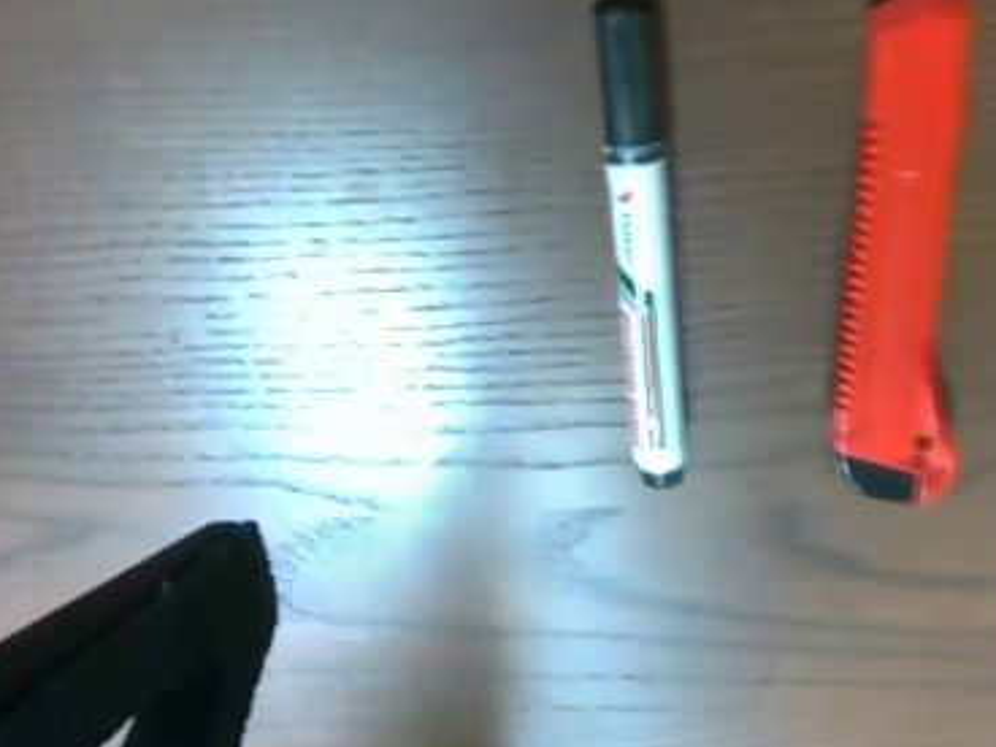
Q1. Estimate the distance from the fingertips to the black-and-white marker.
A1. 13.6 cm

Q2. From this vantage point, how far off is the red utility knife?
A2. 23.0 cm

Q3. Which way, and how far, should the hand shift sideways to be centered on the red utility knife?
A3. 7.0 cm right

